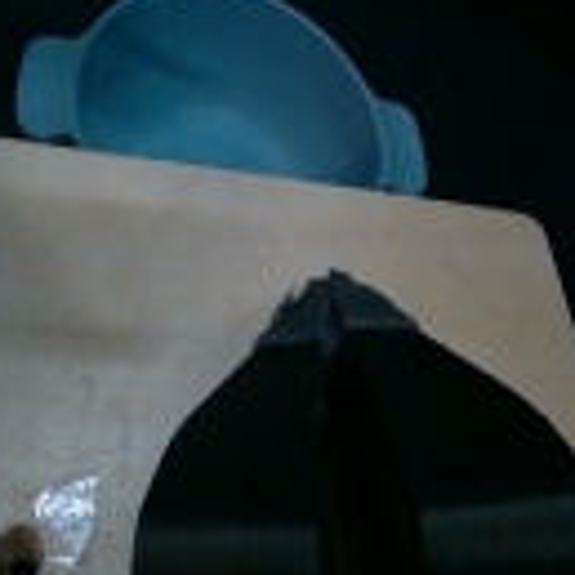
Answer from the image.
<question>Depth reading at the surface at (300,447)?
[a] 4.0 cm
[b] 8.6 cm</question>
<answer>[b]</answer>
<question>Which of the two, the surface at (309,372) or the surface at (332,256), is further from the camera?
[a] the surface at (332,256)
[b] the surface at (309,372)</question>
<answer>[a]</answer>
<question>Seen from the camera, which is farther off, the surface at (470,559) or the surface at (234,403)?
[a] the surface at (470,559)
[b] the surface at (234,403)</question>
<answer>[b]</answer>
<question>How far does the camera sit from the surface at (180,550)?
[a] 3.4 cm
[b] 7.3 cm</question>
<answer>[b]</answer>
